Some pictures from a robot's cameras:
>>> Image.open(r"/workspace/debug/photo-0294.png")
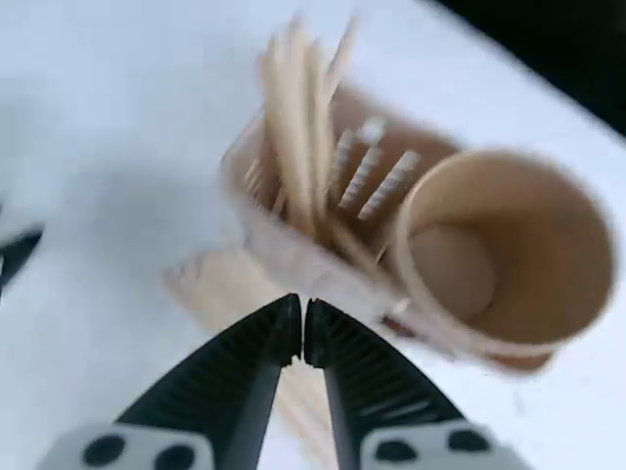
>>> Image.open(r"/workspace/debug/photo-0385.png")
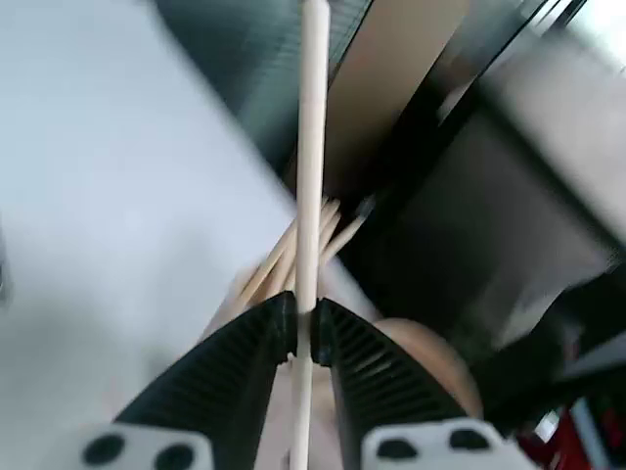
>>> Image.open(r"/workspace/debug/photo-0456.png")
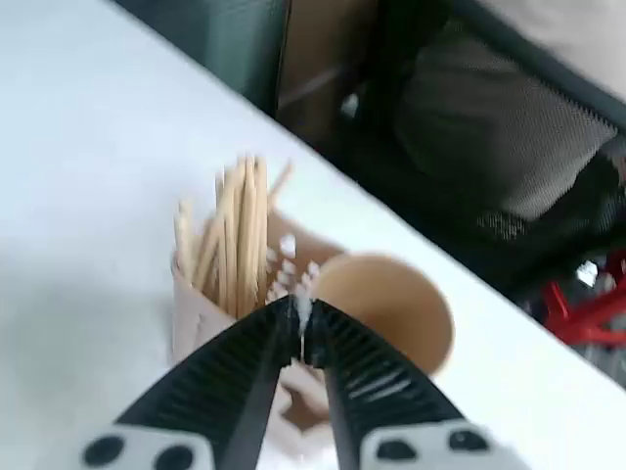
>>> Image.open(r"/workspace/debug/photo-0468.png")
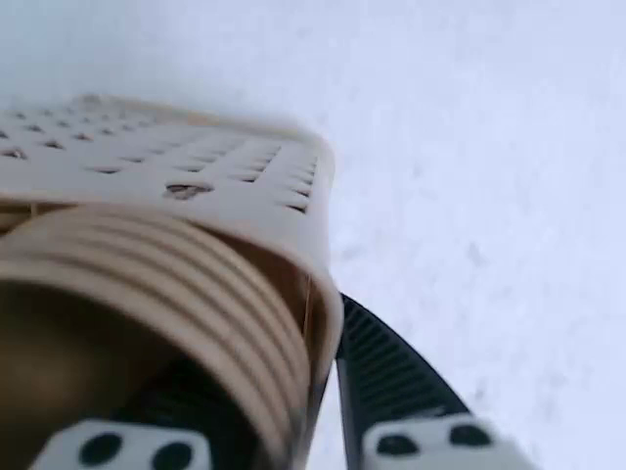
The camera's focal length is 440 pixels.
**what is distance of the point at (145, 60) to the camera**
About 22.8 cm from the camera.

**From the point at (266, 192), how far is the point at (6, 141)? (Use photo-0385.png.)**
25.8 cm

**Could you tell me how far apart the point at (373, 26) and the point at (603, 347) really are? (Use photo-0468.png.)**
About 20.9 cm.

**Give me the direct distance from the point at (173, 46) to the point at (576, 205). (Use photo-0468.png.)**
That's roughly 22.5 cm.

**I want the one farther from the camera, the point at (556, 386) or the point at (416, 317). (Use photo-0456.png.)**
The point at (556, 386), by depth.

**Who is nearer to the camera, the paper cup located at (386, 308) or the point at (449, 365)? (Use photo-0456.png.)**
The paper cup located at (386, 308) is closest.

